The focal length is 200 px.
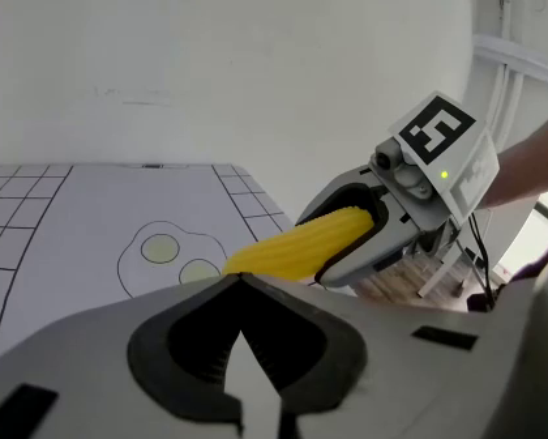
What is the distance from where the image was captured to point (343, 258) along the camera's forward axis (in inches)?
6.94

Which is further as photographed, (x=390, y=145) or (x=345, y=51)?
(x=345, y=51)

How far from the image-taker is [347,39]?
1.282 feet

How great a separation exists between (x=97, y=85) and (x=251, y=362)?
44.9 cm

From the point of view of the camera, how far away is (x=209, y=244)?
0.249m

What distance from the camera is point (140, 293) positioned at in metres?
0.166

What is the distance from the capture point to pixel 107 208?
0.723ft

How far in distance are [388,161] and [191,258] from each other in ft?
0.763

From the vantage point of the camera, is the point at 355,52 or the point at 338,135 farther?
the point at 338,135

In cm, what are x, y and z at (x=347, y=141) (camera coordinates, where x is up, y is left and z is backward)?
(25.1, -25.6, -62.6)

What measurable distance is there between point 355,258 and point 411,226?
53mm

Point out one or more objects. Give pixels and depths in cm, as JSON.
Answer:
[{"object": "corn cob", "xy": [304, 242], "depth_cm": 17.2}]

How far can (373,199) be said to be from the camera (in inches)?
7.95

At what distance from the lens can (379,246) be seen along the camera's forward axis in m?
0.164

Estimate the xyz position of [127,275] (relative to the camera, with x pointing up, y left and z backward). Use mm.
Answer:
(-65, 149, -172)

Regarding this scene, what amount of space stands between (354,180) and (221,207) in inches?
8.06

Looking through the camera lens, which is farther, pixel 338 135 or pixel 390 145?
pixel 338 135

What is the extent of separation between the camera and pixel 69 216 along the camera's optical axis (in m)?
0.181
